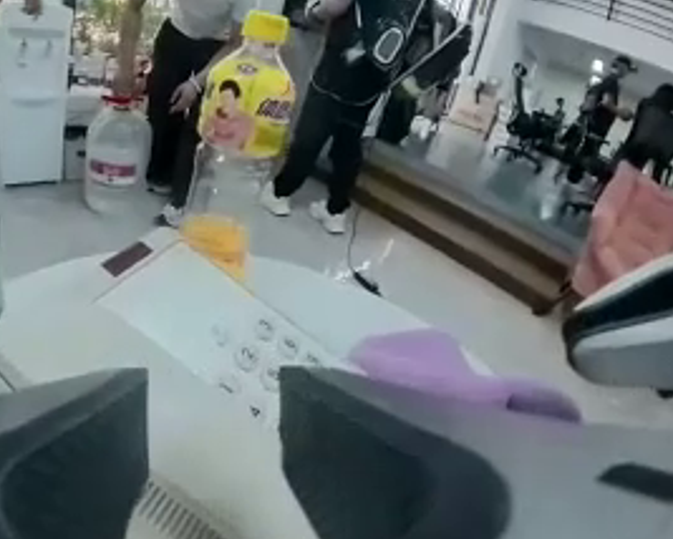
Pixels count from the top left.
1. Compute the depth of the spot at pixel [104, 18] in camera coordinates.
~160 cm
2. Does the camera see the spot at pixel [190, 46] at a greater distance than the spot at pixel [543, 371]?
no
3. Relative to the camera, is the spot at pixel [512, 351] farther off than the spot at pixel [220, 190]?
yes
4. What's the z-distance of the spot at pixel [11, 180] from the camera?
~126 cm
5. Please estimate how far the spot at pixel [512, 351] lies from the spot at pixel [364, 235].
~96 cm
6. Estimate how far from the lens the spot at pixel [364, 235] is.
~221 cm
